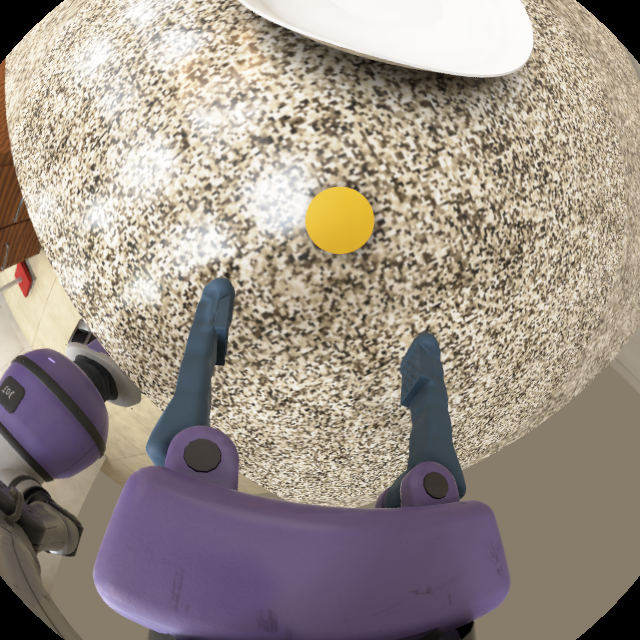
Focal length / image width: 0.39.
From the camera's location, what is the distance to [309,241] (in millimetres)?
190

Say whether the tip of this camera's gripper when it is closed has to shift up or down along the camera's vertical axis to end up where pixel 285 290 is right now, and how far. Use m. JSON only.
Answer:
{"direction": "up", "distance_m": 0.029}

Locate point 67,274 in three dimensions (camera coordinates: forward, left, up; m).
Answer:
(0.187, 0.312, 0.056)

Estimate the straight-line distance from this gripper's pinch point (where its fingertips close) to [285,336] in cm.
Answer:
10.1

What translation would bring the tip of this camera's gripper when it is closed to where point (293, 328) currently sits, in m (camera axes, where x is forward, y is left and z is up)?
(0.090, 0.027, -0.004)

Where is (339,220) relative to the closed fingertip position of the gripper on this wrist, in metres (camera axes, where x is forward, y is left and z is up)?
(0.038, -0.012, 0.078)

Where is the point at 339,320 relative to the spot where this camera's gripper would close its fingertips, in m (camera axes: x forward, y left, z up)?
(0.087, -0.015, 0.003)

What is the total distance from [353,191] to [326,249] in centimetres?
4.9

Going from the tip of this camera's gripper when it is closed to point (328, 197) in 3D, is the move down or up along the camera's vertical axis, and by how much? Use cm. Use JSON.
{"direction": "up", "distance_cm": 9.3}

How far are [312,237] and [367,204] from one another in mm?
49

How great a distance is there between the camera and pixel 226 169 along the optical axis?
0.523 feet

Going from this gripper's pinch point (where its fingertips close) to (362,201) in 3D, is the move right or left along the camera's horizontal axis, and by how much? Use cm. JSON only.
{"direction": "right", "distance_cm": 2.9}

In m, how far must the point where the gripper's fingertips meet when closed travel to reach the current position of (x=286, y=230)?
0.094

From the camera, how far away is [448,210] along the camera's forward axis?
17.6 centimetres

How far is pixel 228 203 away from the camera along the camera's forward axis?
17.3cm

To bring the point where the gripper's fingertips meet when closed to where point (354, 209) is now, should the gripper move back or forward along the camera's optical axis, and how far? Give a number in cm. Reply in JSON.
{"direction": "forward", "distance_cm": 3.4}

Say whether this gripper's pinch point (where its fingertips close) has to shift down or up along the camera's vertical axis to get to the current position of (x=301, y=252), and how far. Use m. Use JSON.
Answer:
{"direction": "up", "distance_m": 0.058}

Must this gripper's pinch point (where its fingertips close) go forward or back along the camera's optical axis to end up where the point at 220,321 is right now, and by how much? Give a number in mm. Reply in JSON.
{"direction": "back", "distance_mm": 40}

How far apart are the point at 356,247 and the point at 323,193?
0.049 metres

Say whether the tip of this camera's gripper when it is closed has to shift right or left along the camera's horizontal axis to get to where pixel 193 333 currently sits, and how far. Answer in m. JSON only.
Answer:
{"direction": "left", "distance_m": 0.051}
